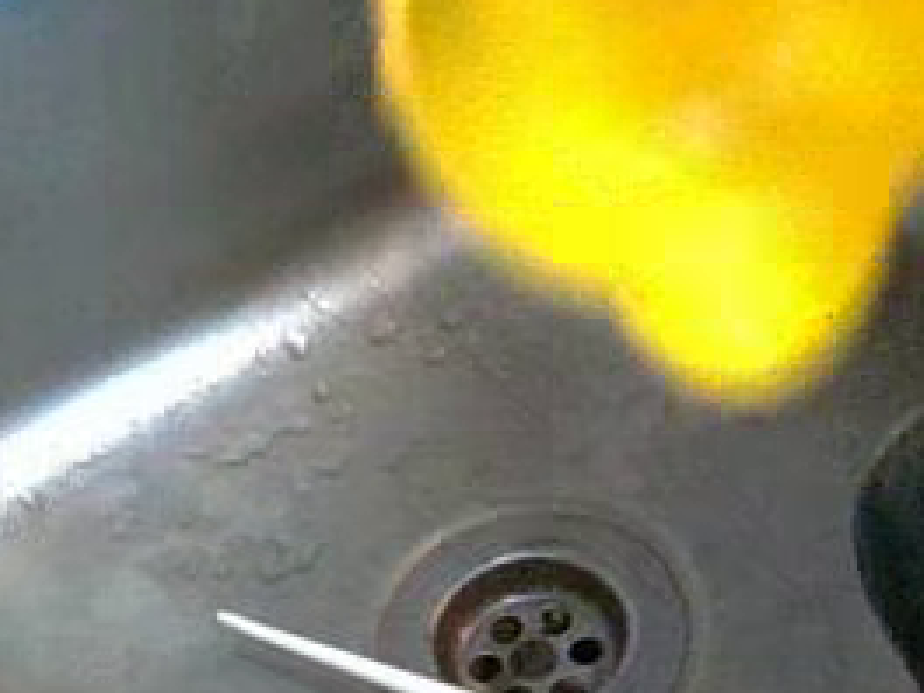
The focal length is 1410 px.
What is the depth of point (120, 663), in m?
0.380
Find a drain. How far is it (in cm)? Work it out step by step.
Pixel: (551, 610)
Edges: (418, 559), (692, 656)
Span in the image = √((692 − 418)² + (656 − 559)²) = 291 px
Actual span ≈ 7.8 cm
Depth = focal length × actual span ÷ span in the image = 1410 × 7.8 ÷ 291 = 37.8 cm
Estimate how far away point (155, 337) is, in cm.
43.3
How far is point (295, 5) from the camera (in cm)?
39.7
